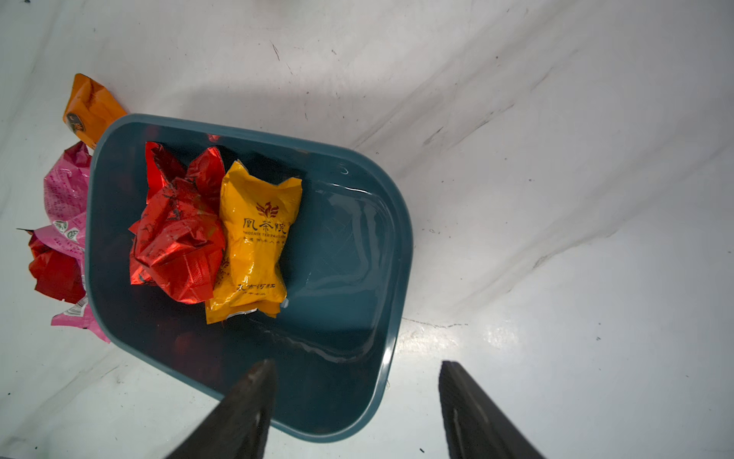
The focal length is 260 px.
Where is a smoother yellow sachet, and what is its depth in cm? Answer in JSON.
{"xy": [258, 207], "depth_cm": 17.2}
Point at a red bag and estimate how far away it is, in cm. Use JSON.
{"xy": [179, 241], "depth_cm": 14.7}
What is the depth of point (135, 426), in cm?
29.3
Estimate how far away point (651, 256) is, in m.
0.153
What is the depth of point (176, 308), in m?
0.241
